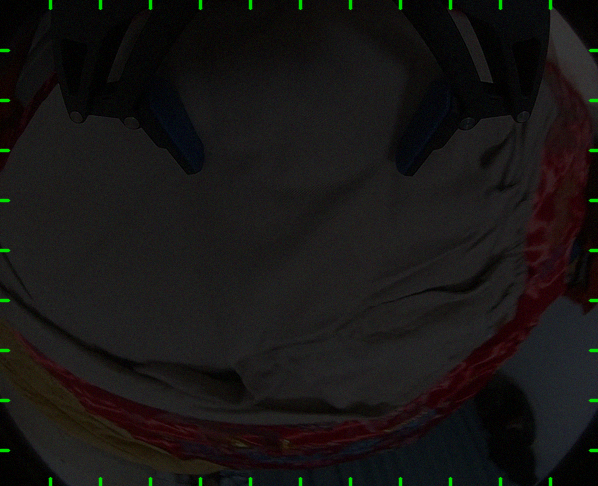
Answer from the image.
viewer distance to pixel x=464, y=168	4.1 in
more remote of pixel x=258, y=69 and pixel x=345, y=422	Pixel x=345, y=422
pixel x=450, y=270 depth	5.4 in
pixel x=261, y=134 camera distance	3.5 in
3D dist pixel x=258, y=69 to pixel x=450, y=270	6.5 in
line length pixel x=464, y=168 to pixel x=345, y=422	16.3 in
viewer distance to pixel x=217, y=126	3.5 in
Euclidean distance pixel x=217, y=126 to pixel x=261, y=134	0.8 in
